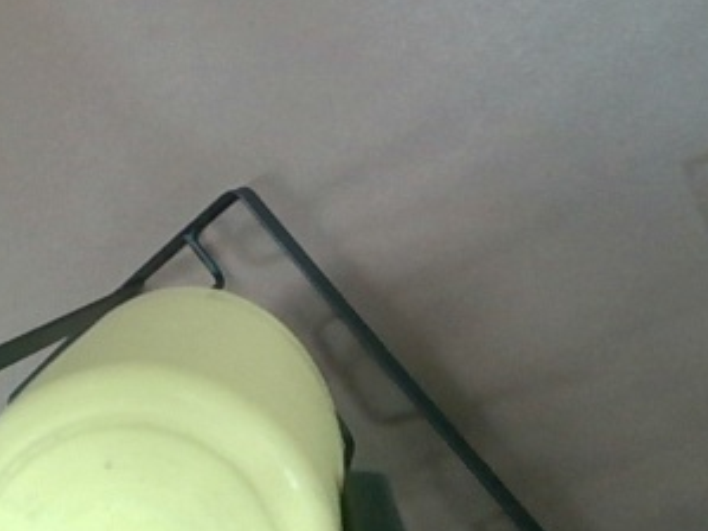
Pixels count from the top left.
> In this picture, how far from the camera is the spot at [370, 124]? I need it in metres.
It's 0.317 metres away.
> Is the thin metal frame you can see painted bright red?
No, it's black.
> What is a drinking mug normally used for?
Holding drinks.
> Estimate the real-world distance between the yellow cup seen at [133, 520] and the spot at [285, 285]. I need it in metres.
~0.204 metres
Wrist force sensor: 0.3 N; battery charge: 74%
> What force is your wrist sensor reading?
My wrist sensor is reading 0.3 N.
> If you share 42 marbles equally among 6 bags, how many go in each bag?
Each bag gets 7 marbles.
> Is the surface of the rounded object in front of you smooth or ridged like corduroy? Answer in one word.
Smooth.
